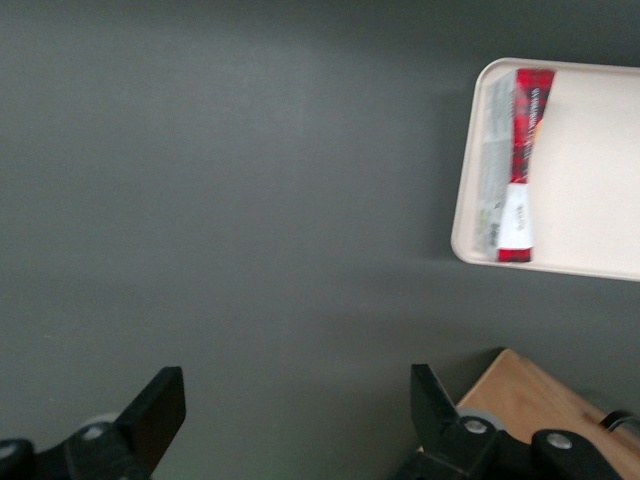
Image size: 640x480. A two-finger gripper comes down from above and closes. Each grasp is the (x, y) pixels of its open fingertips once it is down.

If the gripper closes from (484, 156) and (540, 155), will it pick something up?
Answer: Yes

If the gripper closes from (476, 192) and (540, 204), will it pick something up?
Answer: Yes

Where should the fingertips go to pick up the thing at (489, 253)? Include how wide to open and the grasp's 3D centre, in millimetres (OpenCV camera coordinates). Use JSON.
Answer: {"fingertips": [[480, 177], [538, 162]], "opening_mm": 67, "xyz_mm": [213, -86, 441]}

